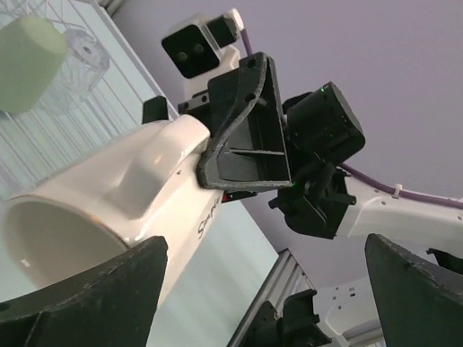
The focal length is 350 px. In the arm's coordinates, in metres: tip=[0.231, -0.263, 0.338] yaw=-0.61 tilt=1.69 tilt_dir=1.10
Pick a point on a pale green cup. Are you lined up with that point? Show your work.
Pale green cup: at (19, 66)
Going straight down, the gripper lands: left of the picture
Gap right in the picture ≈ -0.162 m (as if seen from straight overhead; perspective puts the point's pixel right of the landing spot)
Gap up in the picture ≈ 0.299 m
Picture right, in the arm's axes = (cos(yaw), sin(yaw)) = (cos(-0.61), sin(-0.61)) = (0.820, -0.573)
Picture up, in the arm's axes = (-sin(yaw), cos(yaw)) = (0.573, 0.820)
Move = gap right × picture right + gap up × picture up = -0.162 × (0.820, -0.573) + 0.299 × (0.573, 0.820) = (0.038, 0.338) m
Target = tip + move = (0.231, -0.263) + (0.038, 0.338) = (0.269, 0.075) m
Length of the move = √(0.038² + 0.338²) = 0.340 m
Lined up (within 0.02 m)? 0.340 ≥ 0.02, so no
